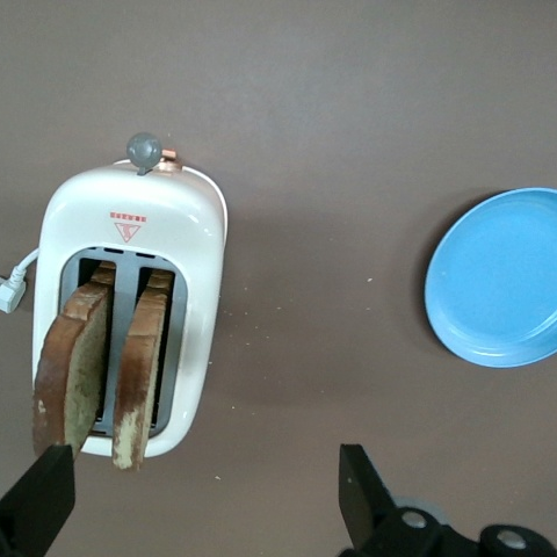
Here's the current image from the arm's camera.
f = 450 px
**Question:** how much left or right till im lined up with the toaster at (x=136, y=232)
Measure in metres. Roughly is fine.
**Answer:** left 0.06

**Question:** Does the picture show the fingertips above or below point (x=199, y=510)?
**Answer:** above

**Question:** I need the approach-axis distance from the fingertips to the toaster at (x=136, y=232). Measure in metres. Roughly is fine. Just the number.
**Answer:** 0.15

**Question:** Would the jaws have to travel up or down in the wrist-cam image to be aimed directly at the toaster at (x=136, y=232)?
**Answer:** up

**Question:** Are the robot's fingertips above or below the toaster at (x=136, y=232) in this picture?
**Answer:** below

